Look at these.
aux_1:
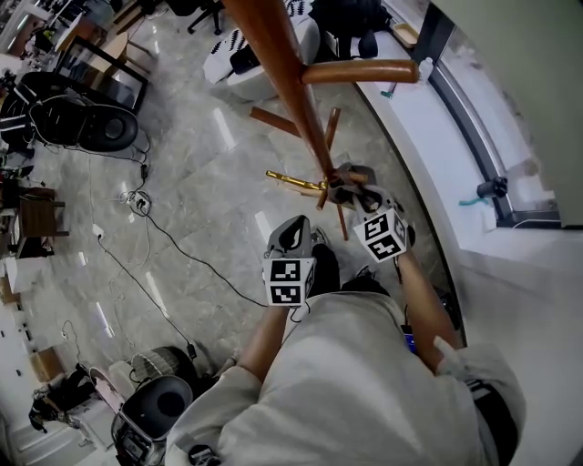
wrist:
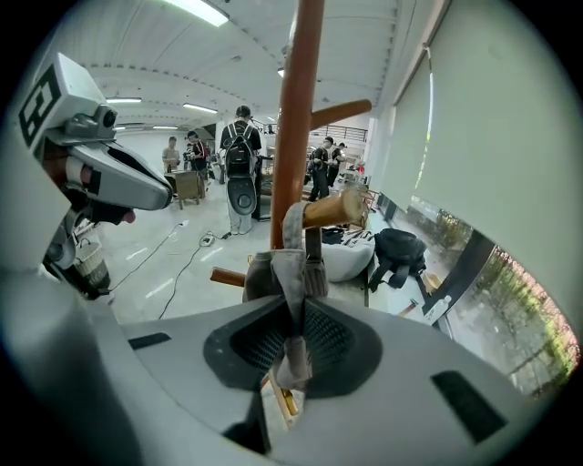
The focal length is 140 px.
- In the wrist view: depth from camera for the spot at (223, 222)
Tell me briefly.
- Depth: 7.0 ft.
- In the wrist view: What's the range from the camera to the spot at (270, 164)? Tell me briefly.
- The spot at (270, 164) sits about 7.0 ft away.
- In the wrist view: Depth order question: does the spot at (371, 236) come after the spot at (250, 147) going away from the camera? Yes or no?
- No.
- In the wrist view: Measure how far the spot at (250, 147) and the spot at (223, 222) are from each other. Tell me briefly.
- They're about 4.3 ft apart.
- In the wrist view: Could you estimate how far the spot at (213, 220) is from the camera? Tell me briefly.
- It's roughly 7.0 ft from the lens.
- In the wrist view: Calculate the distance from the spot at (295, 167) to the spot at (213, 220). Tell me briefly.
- They're about 8.0 ft apart.
